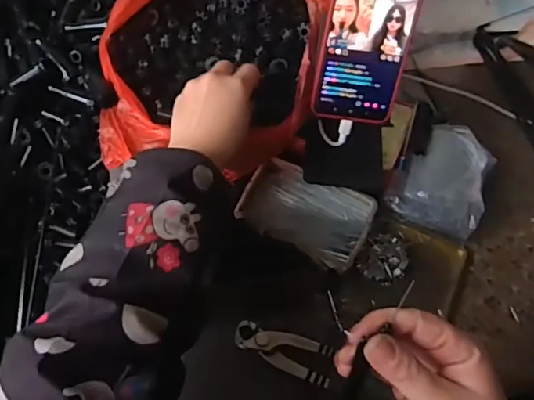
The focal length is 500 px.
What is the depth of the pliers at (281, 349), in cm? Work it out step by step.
Edges: (235, 331), (332, 370)
Actual size across the view: about 9.5 cm
Apparent size = sqrt((332 - 235)^2 + (370 - 331)^2) = 105 px
Distance = focal length * actual size / apparent size = 500 * 9.5 / 105 = 45.2 cm
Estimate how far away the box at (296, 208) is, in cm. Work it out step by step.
Edges: (248, 182), (365, 241)
Actual size across the view: about 13.6 cm
Apparent size = sqrt((365 - 248)^2 + (241 - 182)^2) = 131 px
Distance = focal length * actual size / apparent size = 500 * 13.6 / 131 = 51.9 cm
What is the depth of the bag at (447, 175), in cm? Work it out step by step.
Edges: (464, 126), (426, 229)
Actual size across the view: about 11.7 cm
Apparent size = sqrt((464 - 426)^2 + (229 - 126)^2) = 110 px
Distance = focal length * actual size / apparent size = 500 * 11.7 / 110 = 53.2 cm
